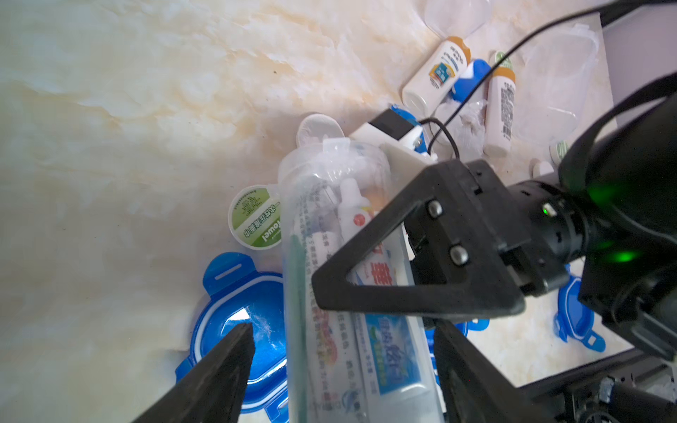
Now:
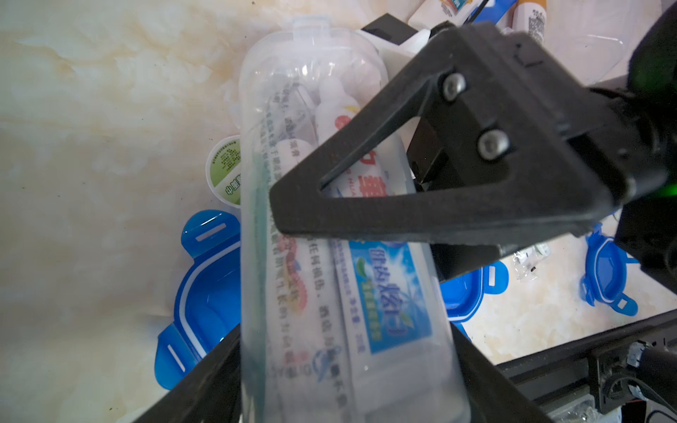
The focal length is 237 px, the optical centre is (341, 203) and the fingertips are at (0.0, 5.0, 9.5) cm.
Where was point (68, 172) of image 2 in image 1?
[105, 215]
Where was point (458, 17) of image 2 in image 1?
[443, 88]
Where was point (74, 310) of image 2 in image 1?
[96, 344]
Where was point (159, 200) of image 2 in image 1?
[184, 241]
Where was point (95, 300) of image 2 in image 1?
[117, 334]
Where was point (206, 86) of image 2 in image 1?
[231, 141]
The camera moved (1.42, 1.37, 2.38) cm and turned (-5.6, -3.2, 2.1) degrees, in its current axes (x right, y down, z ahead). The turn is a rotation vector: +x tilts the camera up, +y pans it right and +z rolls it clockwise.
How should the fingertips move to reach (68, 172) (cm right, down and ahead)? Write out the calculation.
Same point in image 1: (105, 215)
Lens distortion: small
Corrected for the turn = (105, 215) rotated by (5.6, 3.2, -2.1) degrees = (131, 200)
Parallax in x = 131 - 68 = 63 px
Pixels from centre = 131 - 341 = -210 px
Depth = (focal length · move right - pixels from centre · move ahead) / parallax = (237 · 1.42 - (-210) · 2.38) / 63 = (336.54 - (-499.8)) / 63 = 836.34 / 63 = 13.3 cm
Right of the camera ≈ -15.4 cm
Down from the camera ≈ -1.6 cm
From the fingertips = (right, down, depth) - fingertips = (-15.4, -1.6, 13.3) - (0.0, 5.0, 9.5) = (-15.4, -6.6, 3.8) cm
Between the fingers? no
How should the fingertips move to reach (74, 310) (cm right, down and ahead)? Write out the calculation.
Same point in image 1: (96, 344)
Lens distortion: small
Corrected for the turn = (96, 344) rotated by (5.6, 3.2, -2.1) degrees = (137, 316)
Parallax in x = 137 - 74 = 63 px
Pixels from centre = 137 - 341 = -204 px
Depth = (focal length · move right - pixels from centre · move ahead) / parallax = (237 · 1.42 - (-204) · 2.38) / 63 = (336.54 - (-485.52)) / 63 = 822.06 / 63 = 13.0 cm
Right of the camera ≈ -14.7 cm
Down from the camera ≈ 5.6 cm
From the fingertips = (right, down, depth) - fingertips = (-14.7, 5.6, 13.0) - (0.0, 5.0, 9.5) = (-14.7, 0.6, 3.5) cm
Between the fingers? no
